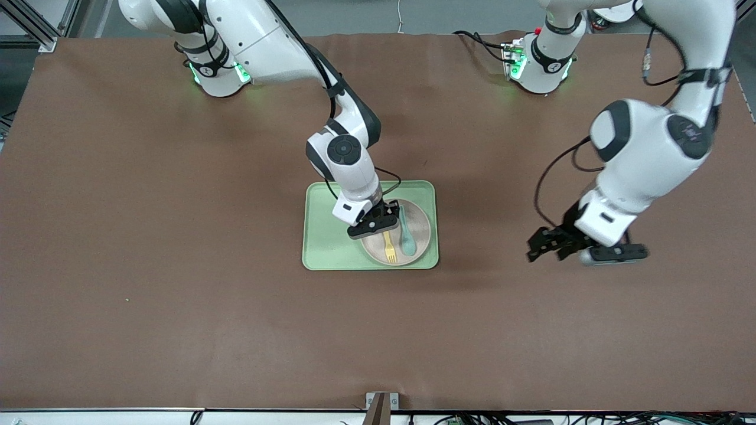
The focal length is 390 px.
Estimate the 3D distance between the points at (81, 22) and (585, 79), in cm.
300.4
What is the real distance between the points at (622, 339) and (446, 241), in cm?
51.4
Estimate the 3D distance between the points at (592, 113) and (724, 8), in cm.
71.5
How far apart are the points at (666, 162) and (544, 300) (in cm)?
60.4
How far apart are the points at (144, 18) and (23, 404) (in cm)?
100.8
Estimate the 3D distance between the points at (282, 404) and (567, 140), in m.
1.117
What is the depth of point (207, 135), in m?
1.253
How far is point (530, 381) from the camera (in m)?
0.977
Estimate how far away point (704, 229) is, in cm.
110.8
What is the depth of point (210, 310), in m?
1.059
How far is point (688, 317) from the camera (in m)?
1.026
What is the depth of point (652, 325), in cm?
101.8
